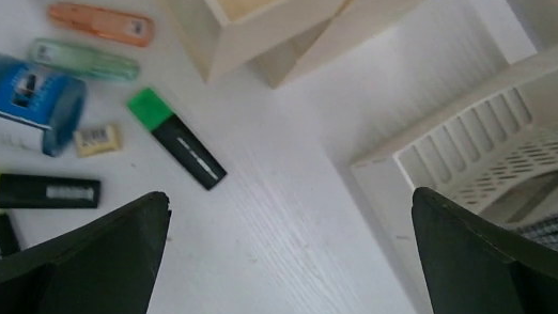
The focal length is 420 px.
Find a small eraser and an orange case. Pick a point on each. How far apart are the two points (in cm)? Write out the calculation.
Small eraser: at (92, 141), depth ~ 34.7 cm
Orange case: at (125, 28), depth ~ 36.9 cm
Difference in the image plane ~ 10.1 cm
Depth difference = 36.9 - 34.7 = 2.2 cm
Straight-line distance = sqrt(difference in the image plane**2 + depth difference**2) = sqrt(10.1**2 + 2.2**2) = 10.3 cm
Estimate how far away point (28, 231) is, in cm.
33.3
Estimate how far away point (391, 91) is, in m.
0.457
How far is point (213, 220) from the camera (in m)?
0.378
